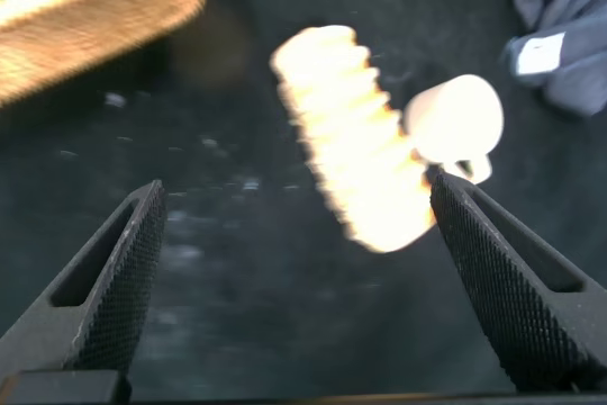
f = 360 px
Does the cup stretch wider than 16 centimetres? True or false? -> False
Distance of the roll from the lens, in centimeters? -> 21.7 centimetres
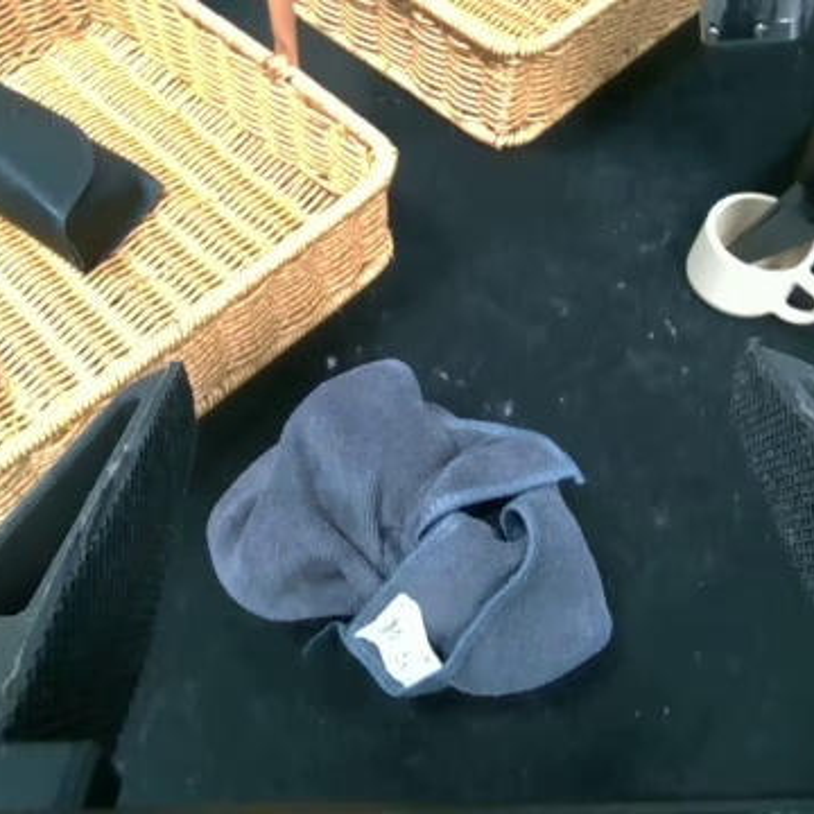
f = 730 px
Does the cloth stretch wider than 30 centimetres? True or false? -> False
Distance of the cloth from the lens, in centimeters? -> 26.7 centimetres
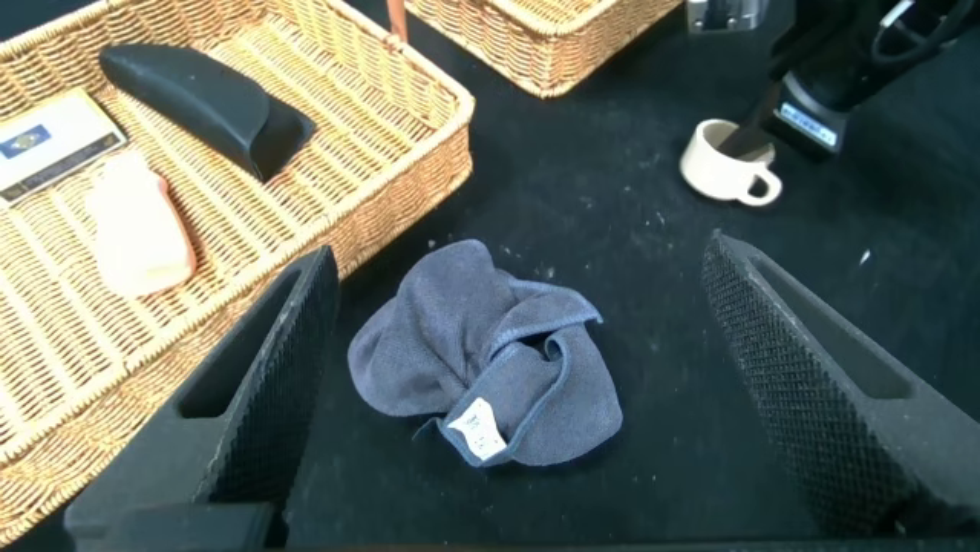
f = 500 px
Distance of the cloth from the lens, in centimeters? -> 26.8 centimetres
